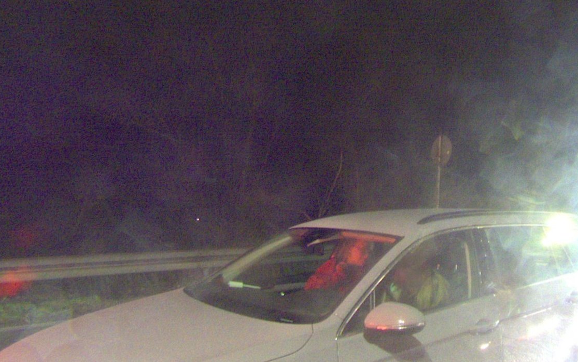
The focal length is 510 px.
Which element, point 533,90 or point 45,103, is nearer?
point 45,103

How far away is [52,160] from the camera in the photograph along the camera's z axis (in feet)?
52.0

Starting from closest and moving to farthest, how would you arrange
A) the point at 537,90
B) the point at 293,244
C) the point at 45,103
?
the point at 293,244 → the point at 45,103 → the point at 537,90

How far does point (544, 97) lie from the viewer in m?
24.2

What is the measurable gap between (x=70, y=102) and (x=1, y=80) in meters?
1.90

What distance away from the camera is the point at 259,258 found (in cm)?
365

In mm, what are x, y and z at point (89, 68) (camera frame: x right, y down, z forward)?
(-5345, -2925, 15108)

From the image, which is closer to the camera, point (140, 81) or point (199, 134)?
point (140, 81)

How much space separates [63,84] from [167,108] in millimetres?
2806

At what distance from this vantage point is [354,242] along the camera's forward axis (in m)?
2.99

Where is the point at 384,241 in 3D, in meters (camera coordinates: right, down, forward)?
(0.56, 0.34, 2.94)

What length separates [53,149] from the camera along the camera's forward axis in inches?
540

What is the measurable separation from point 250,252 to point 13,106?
1353 centimetres

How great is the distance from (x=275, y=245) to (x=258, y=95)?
14.1 metres

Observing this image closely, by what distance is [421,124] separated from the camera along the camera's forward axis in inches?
907

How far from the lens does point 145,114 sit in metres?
16.4

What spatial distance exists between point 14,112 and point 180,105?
15.0 feet

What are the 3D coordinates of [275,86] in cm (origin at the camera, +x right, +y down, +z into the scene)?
(-37, -295, 1713)

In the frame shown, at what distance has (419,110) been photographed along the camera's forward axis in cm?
2336

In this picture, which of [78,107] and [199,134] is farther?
[199,134]

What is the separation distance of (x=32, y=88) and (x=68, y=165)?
221 centimetres

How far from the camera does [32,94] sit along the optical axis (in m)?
14.9

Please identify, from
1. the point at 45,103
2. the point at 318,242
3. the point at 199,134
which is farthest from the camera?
the point at 199,134
